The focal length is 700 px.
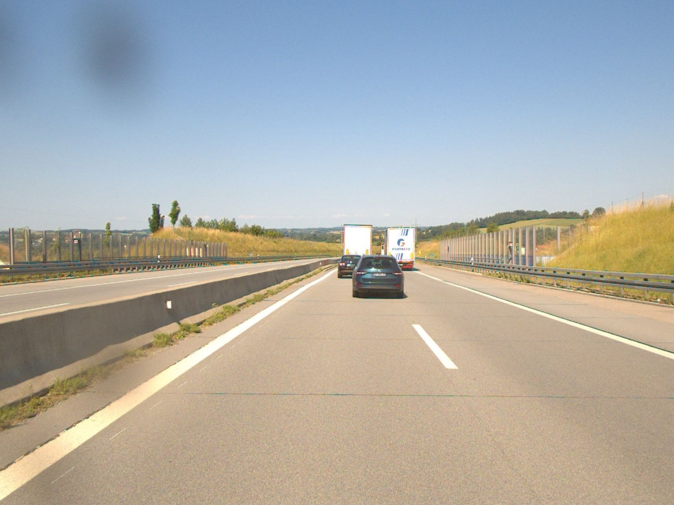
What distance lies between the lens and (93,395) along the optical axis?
7.69 m

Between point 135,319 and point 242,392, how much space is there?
13.1ft

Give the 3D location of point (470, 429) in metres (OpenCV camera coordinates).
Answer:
(1.18, 1.49, 6.12)

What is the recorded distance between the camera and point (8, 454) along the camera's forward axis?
5.35 m

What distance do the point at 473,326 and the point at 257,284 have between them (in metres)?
11.1

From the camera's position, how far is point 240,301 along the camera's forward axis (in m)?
19.9

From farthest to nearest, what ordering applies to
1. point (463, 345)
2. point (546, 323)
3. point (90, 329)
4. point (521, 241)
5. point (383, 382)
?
point (521, 241), point (546, 323), point (463, 345), point (90, 329), point (383, 382)

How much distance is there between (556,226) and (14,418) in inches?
1680

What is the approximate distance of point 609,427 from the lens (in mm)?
6212

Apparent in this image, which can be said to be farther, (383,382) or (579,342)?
(579,342)

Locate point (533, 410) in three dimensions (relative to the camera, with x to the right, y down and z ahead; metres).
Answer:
(1.94, 1.49, 6.85)

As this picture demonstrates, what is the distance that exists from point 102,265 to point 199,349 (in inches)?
1574

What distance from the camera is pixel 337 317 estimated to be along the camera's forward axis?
55.3ft

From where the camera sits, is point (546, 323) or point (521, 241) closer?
point (546, 323)

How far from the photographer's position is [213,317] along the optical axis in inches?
607

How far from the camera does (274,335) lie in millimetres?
12983

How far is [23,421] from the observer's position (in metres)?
6.38

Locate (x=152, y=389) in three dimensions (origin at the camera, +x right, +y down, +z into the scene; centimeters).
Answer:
(-205, 145, 790)

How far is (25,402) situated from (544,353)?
24.1 ft

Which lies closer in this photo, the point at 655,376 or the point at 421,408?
the point at 421,408

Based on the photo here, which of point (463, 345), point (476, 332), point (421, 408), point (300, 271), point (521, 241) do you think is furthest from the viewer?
point (521, 241)

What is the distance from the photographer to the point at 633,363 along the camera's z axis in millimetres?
9873

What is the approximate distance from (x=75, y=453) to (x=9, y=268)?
1462 inches
